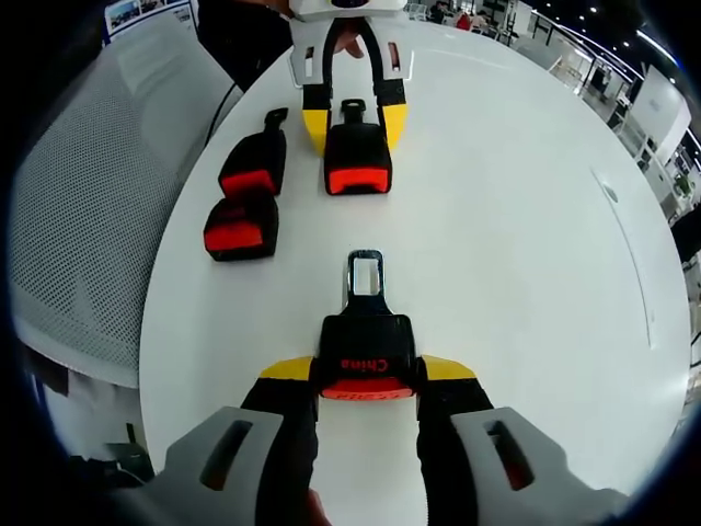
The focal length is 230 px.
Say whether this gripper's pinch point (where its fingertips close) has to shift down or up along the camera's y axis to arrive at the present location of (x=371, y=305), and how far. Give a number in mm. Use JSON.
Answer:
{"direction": "up", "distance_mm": 37}

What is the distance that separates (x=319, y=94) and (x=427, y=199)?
12.3 centimetres

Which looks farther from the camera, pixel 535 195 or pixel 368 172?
pixel 535 195

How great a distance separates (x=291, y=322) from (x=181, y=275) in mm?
107

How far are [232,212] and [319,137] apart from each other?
0.095m

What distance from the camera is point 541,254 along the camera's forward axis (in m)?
0.159

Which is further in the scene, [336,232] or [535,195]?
[535,195]

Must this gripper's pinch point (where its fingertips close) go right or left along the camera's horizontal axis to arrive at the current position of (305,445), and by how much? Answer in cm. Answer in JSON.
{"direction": "left", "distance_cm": 2.2}

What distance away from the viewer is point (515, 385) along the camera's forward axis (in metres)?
0.116

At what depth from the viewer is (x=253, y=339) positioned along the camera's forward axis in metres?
0.131

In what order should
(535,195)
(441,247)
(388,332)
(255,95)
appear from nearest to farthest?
(388,332) → (441,247) → (535,195) → (255,95)

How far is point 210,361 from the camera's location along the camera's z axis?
0.122 metres

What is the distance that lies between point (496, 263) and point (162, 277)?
0.900 ft

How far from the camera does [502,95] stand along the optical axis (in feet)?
0.970

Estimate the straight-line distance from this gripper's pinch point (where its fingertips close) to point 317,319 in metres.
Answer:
0.042

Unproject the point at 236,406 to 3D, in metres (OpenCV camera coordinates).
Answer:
(-0.077, 0.090, 0.111)

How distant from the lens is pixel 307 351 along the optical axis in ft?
0.424

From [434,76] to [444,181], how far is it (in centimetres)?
29.2

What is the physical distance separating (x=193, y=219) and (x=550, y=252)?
13.05 inches

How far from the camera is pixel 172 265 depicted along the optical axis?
15.2 centimetres

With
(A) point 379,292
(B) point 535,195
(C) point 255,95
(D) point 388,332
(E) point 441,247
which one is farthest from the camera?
(C) point 255,95

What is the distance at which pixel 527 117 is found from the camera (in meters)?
0.270

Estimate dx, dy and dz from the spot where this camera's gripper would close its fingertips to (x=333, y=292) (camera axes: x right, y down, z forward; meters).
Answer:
(-0.020, -0.043, 0.020)

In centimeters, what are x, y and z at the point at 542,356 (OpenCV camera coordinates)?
(13.9, 7.1, 12.3)

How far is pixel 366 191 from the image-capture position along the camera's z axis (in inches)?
6.65

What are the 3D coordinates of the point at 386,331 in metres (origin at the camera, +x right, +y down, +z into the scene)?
(0.014, 0.036, 0.116)

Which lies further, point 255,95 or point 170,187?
point 255,95
